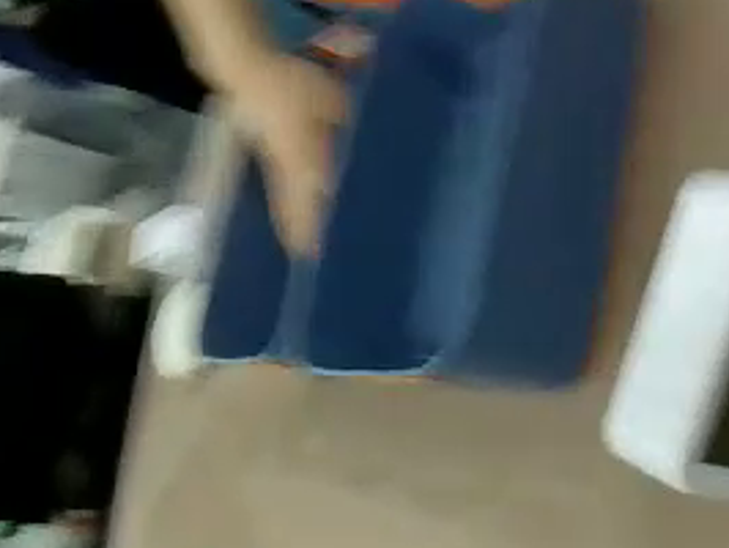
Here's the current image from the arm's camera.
1. Which is more close to camera, the point at (398, 390) or the point at (554, 302)?
1) the point at (554, 302)
2) the point at (398, 390)
1) the point at (554, 302)
2. For the point at (245, 453) and the point at (450, 100), which is farther from the camera?
1) the point at (245, 453)
2) the point at (450, 100)
1) the point at (245, 453)
3. Guess how far the point at (557, 149) is from the lens.
1) 88.8 cm
2) 152.1 cm
3) 30.2 cm
4) 51.8 cm
4) 51.8 cm
4. Tell me how far into the scene the point at (456, 31) sits, measured from the camera.
1) 69.9 cm
2) 118.6 cm
1) 69.9 cm
5. Estimate depth: the point at (171, 253).
1) 178.5 cm
2) 65.4 cm
3) 108.1 cm
4) 294.9 cm
3) 108.1 cm
6. what is distance between the point at (245, 453) and the point at (398, 390)
1) 26.1 cm
2) 47.7 cm
3) 87.5 cm
1) 26.1 cm
7. The point at (554, 302) from the point at (450, 100), distance?
1) 24.8 cm
2) 12.6 cm
1) 24.8 cm
